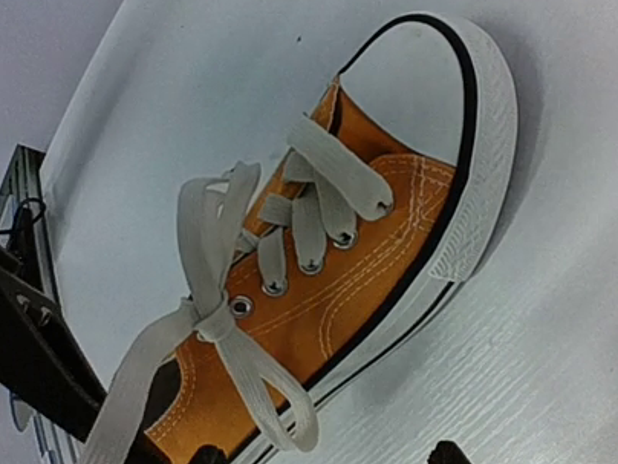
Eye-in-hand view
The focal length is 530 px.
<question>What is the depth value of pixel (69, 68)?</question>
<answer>It's about 576 mm away.</answer>
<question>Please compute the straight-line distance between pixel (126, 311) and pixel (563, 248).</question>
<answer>Approximately 304 mm.</answer>
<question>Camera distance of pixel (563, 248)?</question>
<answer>163 mm.</answer>
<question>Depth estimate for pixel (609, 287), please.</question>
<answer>The camera is 149 mm from pixel (609, 287).</answer>
